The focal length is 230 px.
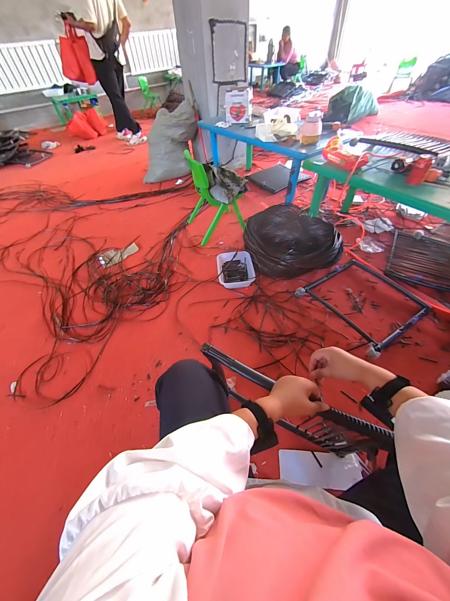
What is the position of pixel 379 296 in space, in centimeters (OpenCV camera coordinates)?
(84.2, -2.2, 126.9)

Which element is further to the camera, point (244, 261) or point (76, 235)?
point (76, 235)

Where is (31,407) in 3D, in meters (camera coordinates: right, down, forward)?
(-0.820, 0.451, 0.985)

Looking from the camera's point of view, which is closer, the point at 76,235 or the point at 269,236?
the point at 269,236

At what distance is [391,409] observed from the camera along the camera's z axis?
41.5cm

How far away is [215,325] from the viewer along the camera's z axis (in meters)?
1.210

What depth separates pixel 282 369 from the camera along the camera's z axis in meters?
1.029

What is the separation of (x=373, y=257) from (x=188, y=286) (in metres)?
1.182

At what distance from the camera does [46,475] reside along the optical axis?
0.851m

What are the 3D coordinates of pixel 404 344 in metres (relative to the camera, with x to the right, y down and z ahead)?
(0.811, 0.201, 1.054)

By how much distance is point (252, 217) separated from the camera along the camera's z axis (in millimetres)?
1558

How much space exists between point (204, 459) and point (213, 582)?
0.176 m

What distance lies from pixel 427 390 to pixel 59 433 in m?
1.487

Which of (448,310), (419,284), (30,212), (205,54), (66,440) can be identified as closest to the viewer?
(66,440)

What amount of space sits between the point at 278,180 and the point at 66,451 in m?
2.321

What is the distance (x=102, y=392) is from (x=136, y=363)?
176 millimetres

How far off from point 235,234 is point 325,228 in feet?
2.067

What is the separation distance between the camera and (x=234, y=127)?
1.749 m

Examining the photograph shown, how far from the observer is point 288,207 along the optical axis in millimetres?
1620

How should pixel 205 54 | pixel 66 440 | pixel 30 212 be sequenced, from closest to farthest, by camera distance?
pixel 66 440
pixel 205 54
pixel 30 212

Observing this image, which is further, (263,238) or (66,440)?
(263,238)

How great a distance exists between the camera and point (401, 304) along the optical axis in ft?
3.940

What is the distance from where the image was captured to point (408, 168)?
1107 mm
